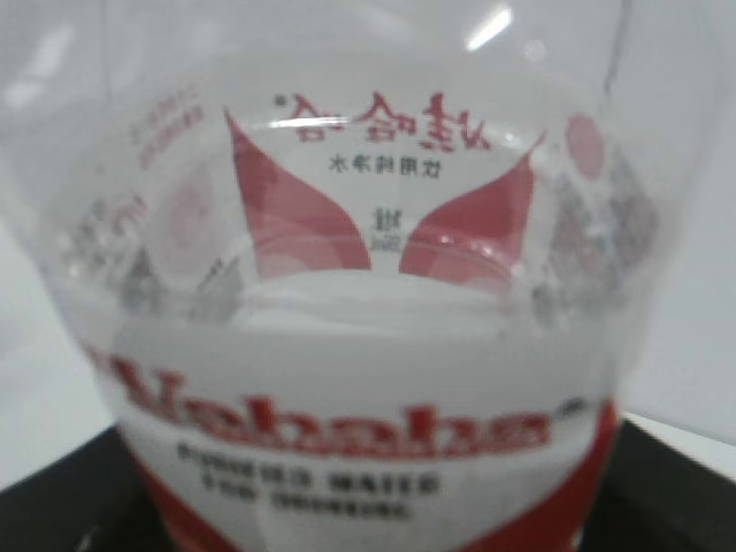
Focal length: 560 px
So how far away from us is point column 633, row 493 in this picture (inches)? 2.7 inches.
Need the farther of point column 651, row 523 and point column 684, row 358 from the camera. Point column 684, row 358.
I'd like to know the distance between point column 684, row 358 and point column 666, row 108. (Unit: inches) 6.2 inches.
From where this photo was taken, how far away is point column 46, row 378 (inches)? 15.1 inches.
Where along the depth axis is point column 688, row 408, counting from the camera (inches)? 14.6 inches.
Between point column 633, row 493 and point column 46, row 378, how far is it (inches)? 16.0 inches.
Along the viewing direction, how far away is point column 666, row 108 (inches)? 12.7 inches.
